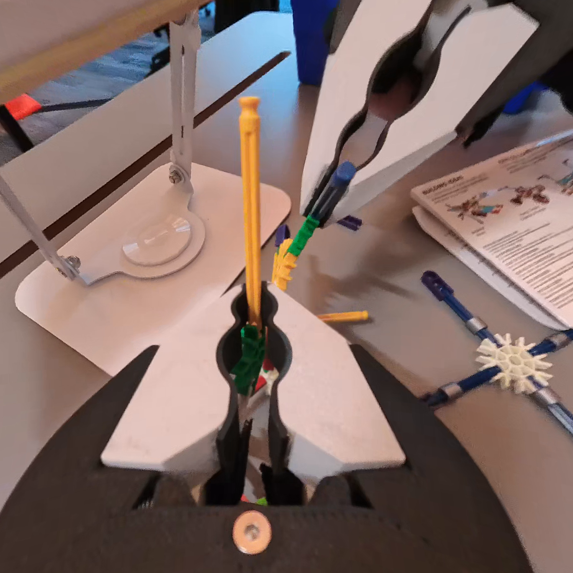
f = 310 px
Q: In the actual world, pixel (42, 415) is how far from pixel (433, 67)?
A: 28.7 cm
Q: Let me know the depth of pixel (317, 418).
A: 7.1 cm
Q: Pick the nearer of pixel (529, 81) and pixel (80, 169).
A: pixel (529, 81)
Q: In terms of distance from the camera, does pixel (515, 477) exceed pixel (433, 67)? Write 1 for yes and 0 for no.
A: 1
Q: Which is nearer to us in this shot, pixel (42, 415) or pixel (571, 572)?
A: pixel (571, 572)
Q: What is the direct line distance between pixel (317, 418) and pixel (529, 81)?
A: 15.2 cm
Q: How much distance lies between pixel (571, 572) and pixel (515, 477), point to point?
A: 4.0 cm
